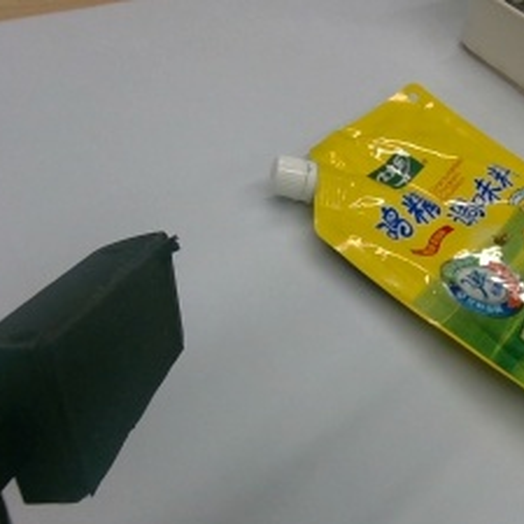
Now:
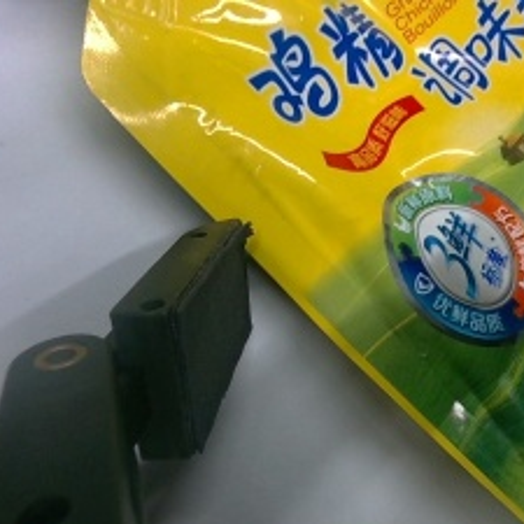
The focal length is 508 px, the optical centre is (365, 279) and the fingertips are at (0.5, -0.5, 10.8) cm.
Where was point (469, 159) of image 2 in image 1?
[479, 247]
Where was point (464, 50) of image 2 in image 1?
[471, 201]
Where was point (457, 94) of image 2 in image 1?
[470, 221]
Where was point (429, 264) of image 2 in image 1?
[464, 288]
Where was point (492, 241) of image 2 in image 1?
[494, 279]
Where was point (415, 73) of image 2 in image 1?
[448, 215]
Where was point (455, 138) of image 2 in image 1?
[470, 239]
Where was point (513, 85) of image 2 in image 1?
[498, 213]
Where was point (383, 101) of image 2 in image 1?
[433, 229]
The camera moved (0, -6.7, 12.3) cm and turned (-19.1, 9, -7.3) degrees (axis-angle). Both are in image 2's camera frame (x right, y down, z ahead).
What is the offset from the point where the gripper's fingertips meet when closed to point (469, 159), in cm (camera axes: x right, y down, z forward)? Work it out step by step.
In image 1: (479, 247)
Lens distortion: small
Corrected for the turn = (479, 247) rotated by (19.1, -9, 7.3) degrees = (417, 81)
Parallax in y = 81 - 159 = -78 px
Pixels from centre = 81 - 279 = -198 px
Depth = (focal length * move down - pixels from centre * move ahead) / parallax = (508 * (-6.7) - (-198) * 12.3) / (-78) = (-3403.6 - (-2435.4)) / (-78) = -968.2 / (-78) = 12.4 cm
Right of the camera = (x - centre x) * depth / focal length = (469 - 365) * 12.4 / 508 = 2.5 cm
Down from the camera = (y - centre y) * depth / focal length = (159 - 279) * 12.4 / 508 = -2.9 cm
From the fingertips = (right, down, depth) - fingertips = (2.5, -2.9, 12.4) - (0.5, -0.5, 10.8) = (2.0, -2.4, 1.6) cm
Between the fingers? no
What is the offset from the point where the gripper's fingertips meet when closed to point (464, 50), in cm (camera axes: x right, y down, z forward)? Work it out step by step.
In image 1: (471, 201)
Lens distortion: small
Corrected for the turn = (471, 201) rotated by (19.1, -9, 7.3) degrees = (418, 26)
Parallax in x = 418 - 464 = -46 px
Pixels from centre = 418 - 365 = 53 px
Depth = (focal length * move right - pixels from centre * move ahead) / parallax = (508 * 0 - 53 * 12.3) / (-46) = (0 - 651.9) / (-46) = -651.9 / (-46) = 14.2 cm
Right of the camera = (x - centre x) * depth / focal length = (464 - 365) * 14.2 / 508 = 2.8 cm
Down from the camera = (y - centre y) * depth / focal length = (50 - 279) * 14.2 / 508 = -6.4 cm
From the fingertips = (right, down, depth) - fingertips = (2.8, -6.4, 14.2) - (0.5, -0.5, 10.8) = (2.3, -5.9, 3.4) cm
Between the fingers? no
